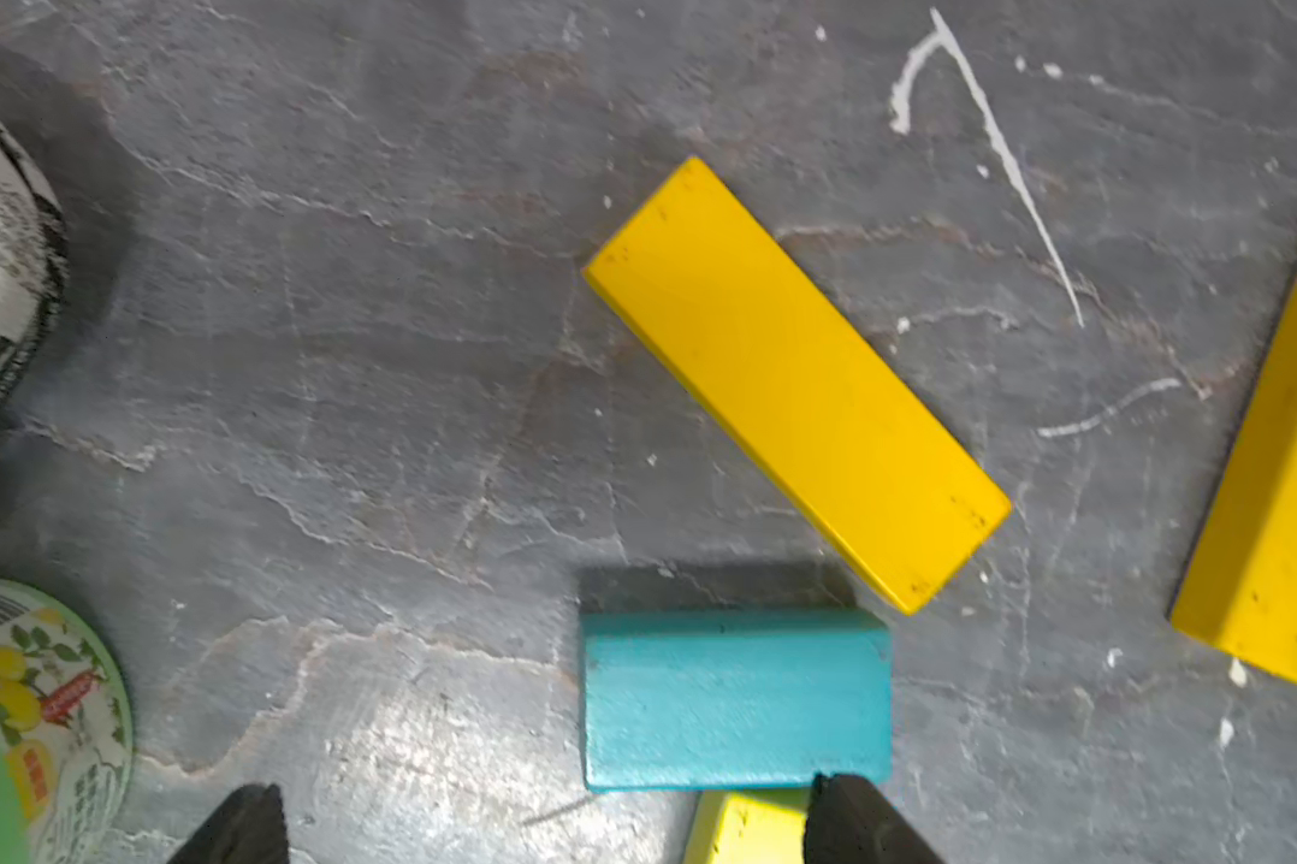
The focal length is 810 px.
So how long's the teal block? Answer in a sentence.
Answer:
That's around 6.1 cm.
